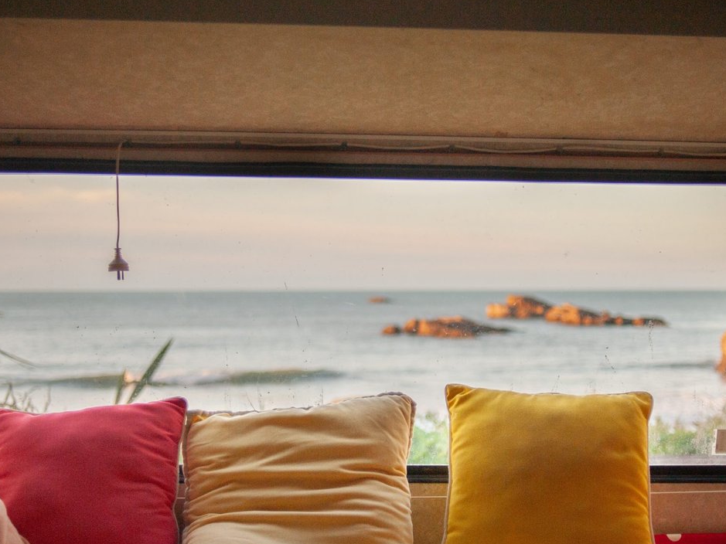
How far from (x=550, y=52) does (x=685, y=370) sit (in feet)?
25.7

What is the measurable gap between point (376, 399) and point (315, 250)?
76 centimetres

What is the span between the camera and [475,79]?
232cm

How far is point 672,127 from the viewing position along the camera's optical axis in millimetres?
2670

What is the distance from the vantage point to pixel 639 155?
2833 mm

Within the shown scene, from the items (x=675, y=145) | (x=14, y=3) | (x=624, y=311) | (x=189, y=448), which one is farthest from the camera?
(x=624, y=311)

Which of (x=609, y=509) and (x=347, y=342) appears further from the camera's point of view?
(x=347, y=342)

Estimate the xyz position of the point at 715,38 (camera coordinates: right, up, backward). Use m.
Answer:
(0.93, 0.62, -2.09)

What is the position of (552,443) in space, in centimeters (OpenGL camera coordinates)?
(55, -50, -225)

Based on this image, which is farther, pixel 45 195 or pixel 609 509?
pixel 45 195

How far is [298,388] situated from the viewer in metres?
3.28

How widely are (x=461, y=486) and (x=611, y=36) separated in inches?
52.0

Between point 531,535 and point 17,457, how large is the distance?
1.48 m

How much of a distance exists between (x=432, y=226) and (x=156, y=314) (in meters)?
1.25

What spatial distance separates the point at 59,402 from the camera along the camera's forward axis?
460cm

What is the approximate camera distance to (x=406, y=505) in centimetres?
228

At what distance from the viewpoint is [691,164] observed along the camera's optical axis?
286 cm

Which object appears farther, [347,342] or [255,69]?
[347,342]

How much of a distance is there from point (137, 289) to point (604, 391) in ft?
5.94

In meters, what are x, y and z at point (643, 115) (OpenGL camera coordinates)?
(0.92, 0.51, -2.58)

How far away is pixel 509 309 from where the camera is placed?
6.46 metres

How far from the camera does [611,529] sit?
2169 mm

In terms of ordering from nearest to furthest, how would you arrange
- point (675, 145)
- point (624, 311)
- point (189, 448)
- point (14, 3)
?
1. point (14, 3)
2. point (189, 448)
3. point (675, 145)
4. point (624, 311)
